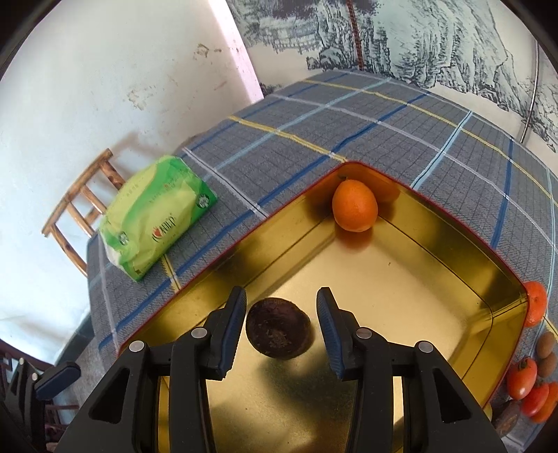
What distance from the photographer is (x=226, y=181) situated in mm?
250

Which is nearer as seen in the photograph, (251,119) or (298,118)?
(298,118)

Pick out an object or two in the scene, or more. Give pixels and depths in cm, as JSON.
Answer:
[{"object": "tin", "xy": [464, 240], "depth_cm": 10.1}, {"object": "tabletop", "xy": [348, 121], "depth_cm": 26.9}, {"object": "dark fruit", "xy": [278, 327], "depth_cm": 11.6}]

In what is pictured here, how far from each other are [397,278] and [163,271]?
8.55 inches

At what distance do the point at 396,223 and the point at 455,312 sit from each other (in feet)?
0.289

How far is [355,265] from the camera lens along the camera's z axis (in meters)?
0.155

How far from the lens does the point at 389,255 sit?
152 millimetres

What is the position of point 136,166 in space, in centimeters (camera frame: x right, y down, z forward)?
(-59.9, -28.8, 71.6)

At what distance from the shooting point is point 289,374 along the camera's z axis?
12.4cm

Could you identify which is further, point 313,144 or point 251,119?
point 251,119

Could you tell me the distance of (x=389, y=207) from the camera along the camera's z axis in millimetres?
152

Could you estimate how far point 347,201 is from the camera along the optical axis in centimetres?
15.1

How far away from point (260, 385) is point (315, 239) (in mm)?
122

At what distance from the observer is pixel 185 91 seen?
2.202ft

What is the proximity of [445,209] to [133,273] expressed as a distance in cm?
32.0

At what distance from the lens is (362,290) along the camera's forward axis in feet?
0.471

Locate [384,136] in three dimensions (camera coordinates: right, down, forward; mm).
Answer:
(137, -130, 234)

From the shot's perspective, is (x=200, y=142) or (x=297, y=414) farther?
(x=200, y=142)
